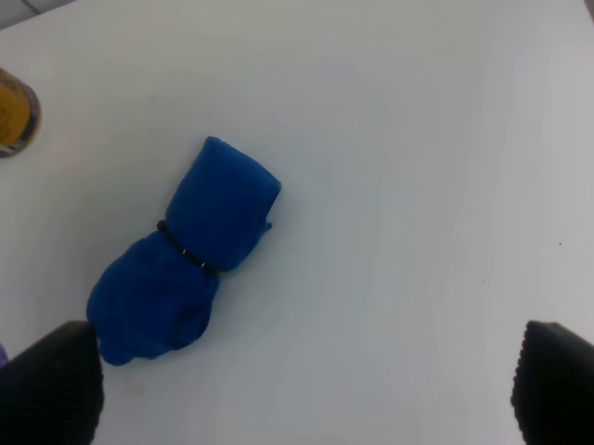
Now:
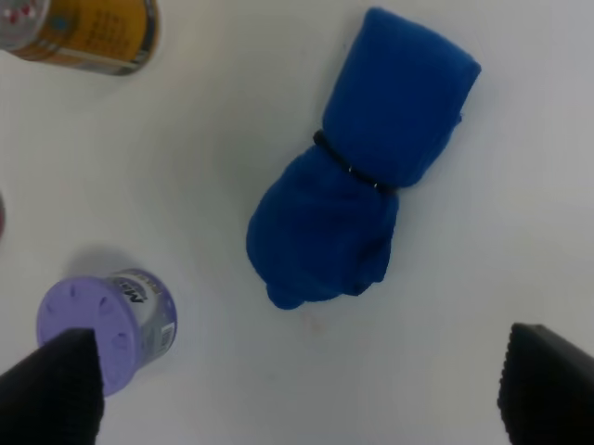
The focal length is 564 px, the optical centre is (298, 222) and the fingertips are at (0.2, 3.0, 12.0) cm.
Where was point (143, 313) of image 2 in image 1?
out of view
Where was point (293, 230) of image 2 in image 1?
[130, 293]
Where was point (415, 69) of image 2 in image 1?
[235, 181]
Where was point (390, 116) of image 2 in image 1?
[216, 213]
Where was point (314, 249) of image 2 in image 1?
[146, 309]
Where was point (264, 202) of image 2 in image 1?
[108, 271]
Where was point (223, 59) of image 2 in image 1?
[91, 157]
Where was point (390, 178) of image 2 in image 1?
[213, 260]
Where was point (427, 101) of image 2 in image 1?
[243, 205]
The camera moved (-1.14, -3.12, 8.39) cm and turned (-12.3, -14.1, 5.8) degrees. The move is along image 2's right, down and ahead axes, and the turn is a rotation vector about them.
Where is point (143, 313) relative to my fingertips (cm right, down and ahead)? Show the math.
Same point in image 1: out of view, so can't triangulate
Depth by eye: about 34.7 cm
Right of the camera = (x - centre x) * depth / focal length = (143 - 298) * 34.7 / 564 = -9.5 cm
Down from the camera = (y - centre y) * depth / focal length = (313 - 222) * 34.7 / 564 = 5.6 cm
From the fingertips = (right, down, depth) - fingertips = (-9.5, 5.6, 34.7) - (0.2, 3.0, 12.0) = (-9.7, 2.6, 22.7) cm
Between the fingers? no
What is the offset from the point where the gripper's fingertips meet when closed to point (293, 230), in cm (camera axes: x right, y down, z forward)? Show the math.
Same point in image 1: (130, 293)
Lens distortion: small
With the camera's turn undone = (130, 293) rotated by (12.3, 14.1, -5.8) degrees = (276, 180)
Disparity in y = 180 - 230 = -50 px
Pixels from centre = 180 - 222 = -42 px
Depth = (focal length * move down - pixels from centre * move ahead) / disparity = (564 * (-3.12) - (-42) * 8.39) / (-50) = (-1759.68 - (-352.38)) / (-50) = -1407.3 / (-50) = 28.1 cm
Right of the camera = (x - centre x) * depth / focal length = (293 - 298) * 28.1 / 564 = -0.2 cm
Down from the camera = (y - centre y) * depth / focal length = (230 - 222) * 28.1 / 564 = 0.4 cm
From the fingertips = (right, down, depth) - fingertips = (-0.2, 0.4, 28.1) - (0.2, 3.0, 12.0) = (-0.4, -2.6, 16.1) cm
Between the fingers? no
